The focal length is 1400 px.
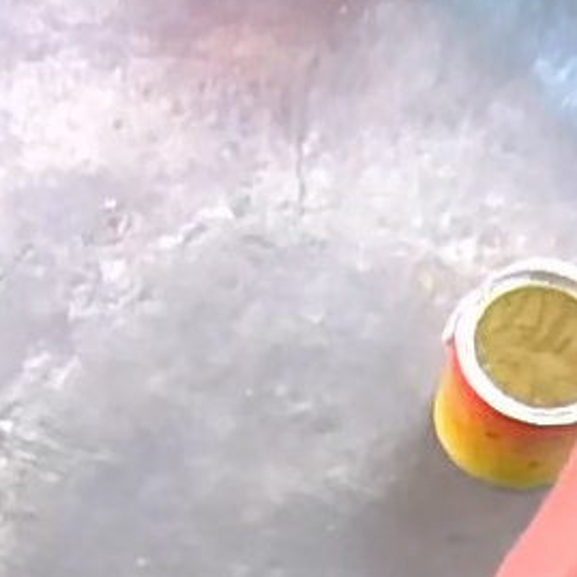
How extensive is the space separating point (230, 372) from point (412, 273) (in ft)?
0.734

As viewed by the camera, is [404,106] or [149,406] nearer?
[149,406]

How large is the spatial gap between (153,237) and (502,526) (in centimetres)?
46.7

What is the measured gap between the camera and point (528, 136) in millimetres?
1566

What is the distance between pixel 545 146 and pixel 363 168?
206 millimetres

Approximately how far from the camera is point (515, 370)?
143.2 cm

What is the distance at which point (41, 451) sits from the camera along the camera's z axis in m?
1.345

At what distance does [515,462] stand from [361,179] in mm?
386

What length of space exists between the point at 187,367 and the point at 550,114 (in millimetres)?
521

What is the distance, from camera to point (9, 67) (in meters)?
1.552

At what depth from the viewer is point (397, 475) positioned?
1.360 m

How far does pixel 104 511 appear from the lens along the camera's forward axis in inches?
51.78

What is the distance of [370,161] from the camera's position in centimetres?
154.1

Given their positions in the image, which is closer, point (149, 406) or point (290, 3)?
point (149, 406)

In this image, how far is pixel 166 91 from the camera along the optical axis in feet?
5.091

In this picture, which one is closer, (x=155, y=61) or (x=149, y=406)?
(x=149, y=406)

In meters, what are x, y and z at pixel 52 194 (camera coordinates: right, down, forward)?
(-0.246, -0.098, 1.472)

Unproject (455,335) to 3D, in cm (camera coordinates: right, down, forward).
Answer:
(15.4, 4.4, 128.4)

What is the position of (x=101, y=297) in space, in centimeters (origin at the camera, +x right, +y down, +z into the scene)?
(-19.2, 0.9, 144.4)

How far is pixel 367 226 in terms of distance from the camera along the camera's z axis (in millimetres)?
1503

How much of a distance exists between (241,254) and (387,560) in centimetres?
36.0
